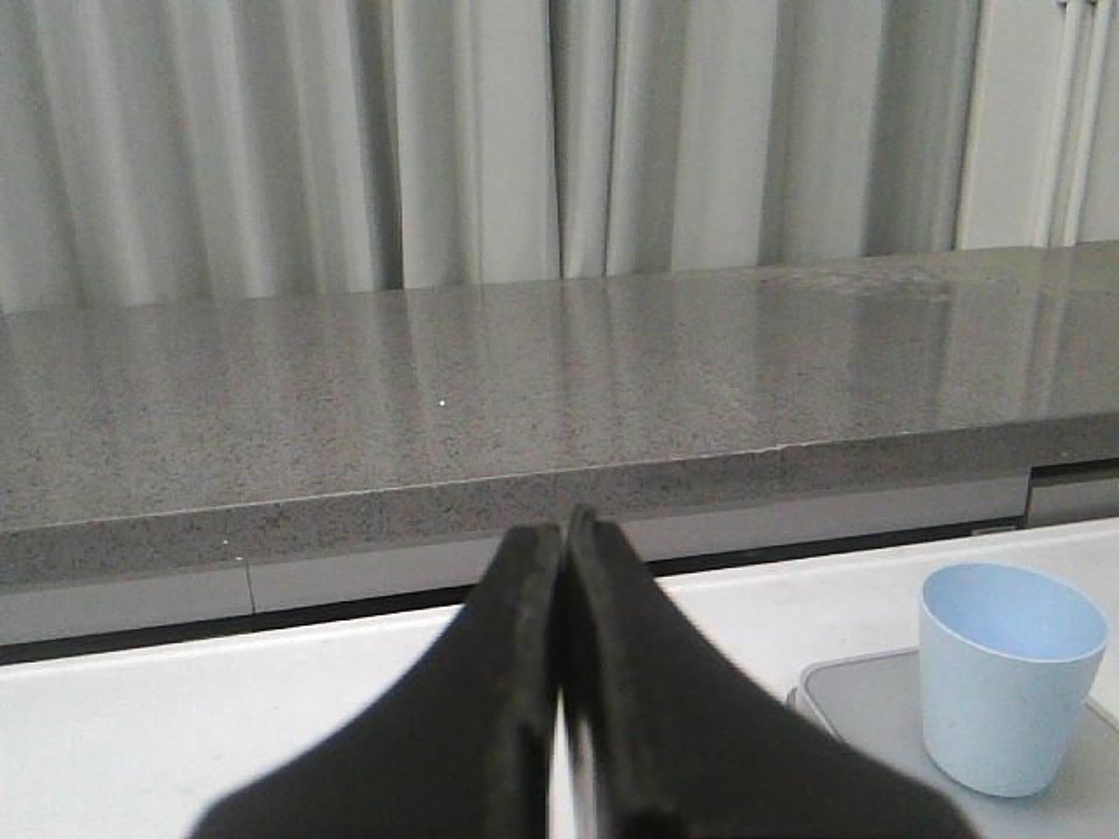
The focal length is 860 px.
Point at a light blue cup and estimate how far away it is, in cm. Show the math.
Location: (1011, 638)
Opposite edges: (959, 780), (1030, 569)
Size in pixels = √((1030 - 959)² + (780 - 569)²) = 223 px
Actual size ≈ 10.0 cm
Distance = focal length · actual size / size in pixels = 860 · 10.0 / 223 = 38.6 cm
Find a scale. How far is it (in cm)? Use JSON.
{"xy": [864, 698], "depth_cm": 44.4}
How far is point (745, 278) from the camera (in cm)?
114.4
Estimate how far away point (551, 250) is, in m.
1.176
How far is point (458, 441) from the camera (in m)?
0.631
